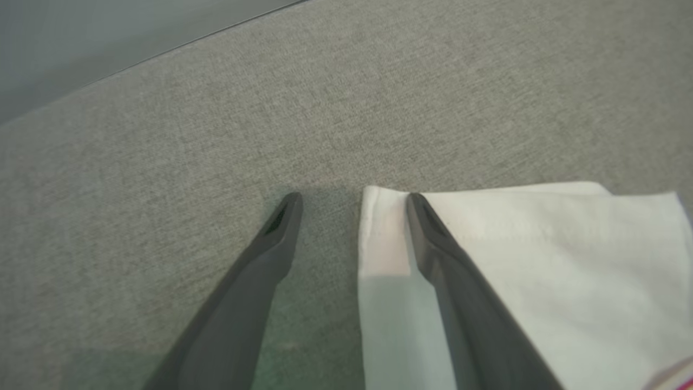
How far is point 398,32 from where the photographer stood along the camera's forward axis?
0.412ft

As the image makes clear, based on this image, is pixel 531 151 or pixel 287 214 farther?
pixel 531 151

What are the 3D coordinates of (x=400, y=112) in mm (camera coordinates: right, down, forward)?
(23, -31, 113)

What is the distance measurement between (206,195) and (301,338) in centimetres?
6.4

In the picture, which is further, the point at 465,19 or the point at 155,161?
the point at 465,19

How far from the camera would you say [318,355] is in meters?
0.091

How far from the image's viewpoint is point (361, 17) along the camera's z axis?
0.129m

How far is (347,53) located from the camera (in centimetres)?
12.1

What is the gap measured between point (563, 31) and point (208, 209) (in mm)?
189

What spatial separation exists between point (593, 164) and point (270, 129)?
0.461 feet

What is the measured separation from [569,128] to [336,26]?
11.7cm

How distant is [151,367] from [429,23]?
0.602 ft

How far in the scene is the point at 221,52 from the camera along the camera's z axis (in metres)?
0.120

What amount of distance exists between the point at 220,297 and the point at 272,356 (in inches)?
1.68

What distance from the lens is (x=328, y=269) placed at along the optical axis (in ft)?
0.317

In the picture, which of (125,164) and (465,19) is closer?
(125,164)

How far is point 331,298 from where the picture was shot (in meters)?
0.094

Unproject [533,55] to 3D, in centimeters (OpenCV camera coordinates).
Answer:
(9.0, -6.3, 12.4)

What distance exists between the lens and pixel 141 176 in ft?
0.333

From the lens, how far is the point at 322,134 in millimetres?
108

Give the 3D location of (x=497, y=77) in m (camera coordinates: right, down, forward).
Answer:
(0.069, -0.050, 0.119)
